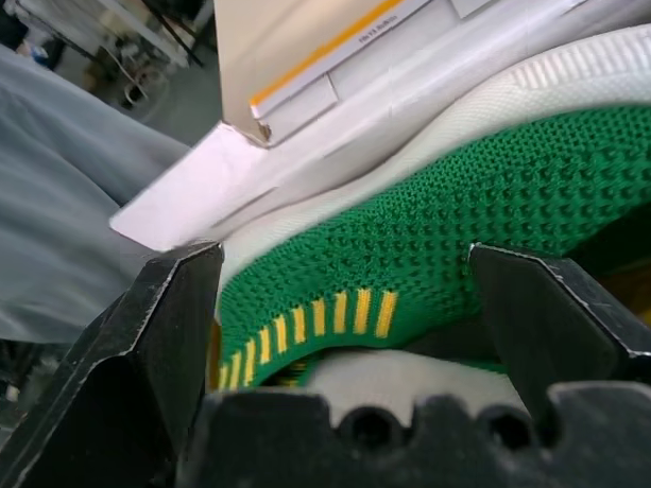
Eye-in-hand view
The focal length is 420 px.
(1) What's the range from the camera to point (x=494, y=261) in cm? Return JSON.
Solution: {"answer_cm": 9.3}
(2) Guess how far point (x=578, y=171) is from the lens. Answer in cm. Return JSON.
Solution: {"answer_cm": 10.4}
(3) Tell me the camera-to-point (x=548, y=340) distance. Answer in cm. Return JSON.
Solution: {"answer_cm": 7.5}
